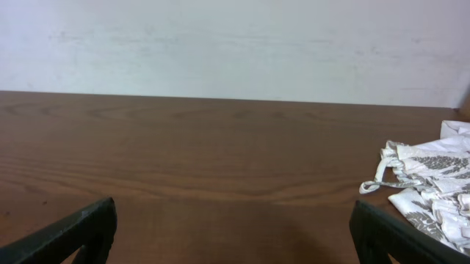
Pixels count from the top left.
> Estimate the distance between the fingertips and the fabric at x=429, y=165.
~406 millimetres
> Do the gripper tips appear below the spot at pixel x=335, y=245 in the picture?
no
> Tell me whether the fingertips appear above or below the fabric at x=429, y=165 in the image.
below
